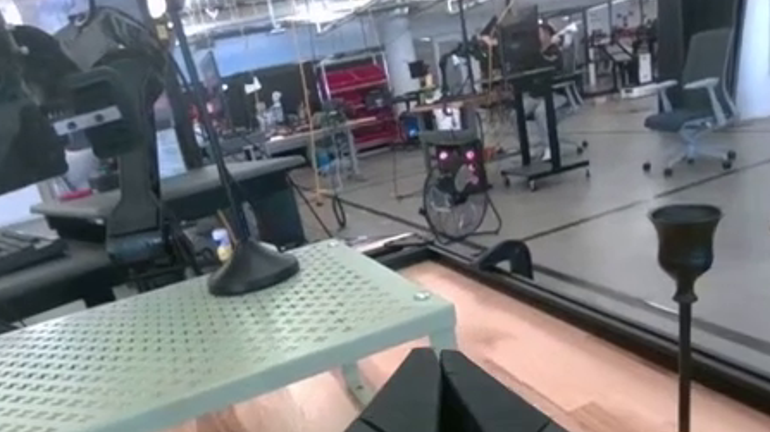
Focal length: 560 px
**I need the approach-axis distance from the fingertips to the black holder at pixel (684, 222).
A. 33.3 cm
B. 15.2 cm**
B. 15.2 cm

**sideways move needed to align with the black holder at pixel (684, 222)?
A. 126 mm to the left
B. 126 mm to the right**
B. 126 mm to the right

